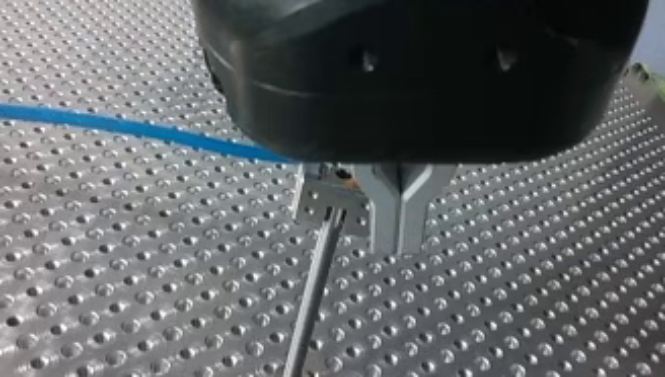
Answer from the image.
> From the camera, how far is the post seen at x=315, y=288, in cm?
24.8 cm
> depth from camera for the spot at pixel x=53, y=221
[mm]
346 mm
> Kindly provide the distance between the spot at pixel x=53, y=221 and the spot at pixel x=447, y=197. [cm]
26.2 cm
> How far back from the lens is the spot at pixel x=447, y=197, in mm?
453 mm
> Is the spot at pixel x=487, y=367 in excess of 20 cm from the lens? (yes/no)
yes
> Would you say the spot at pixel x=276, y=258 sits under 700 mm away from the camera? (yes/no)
yes
